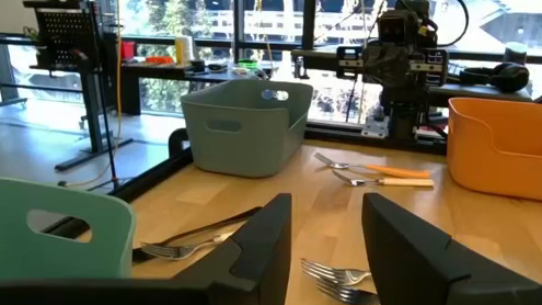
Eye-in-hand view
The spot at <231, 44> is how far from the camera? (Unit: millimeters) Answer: About 3260 mm
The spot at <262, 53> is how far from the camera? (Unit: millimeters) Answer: About 3239 mm
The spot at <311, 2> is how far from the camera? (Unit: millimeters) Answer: About 1235 mm
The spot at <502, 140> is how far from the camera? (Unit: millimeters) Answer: About 625 mm
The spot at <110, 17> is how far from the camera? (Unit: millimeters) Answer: About 2294 mm
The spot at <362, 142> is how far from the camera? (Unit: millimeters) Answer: About 743 mm
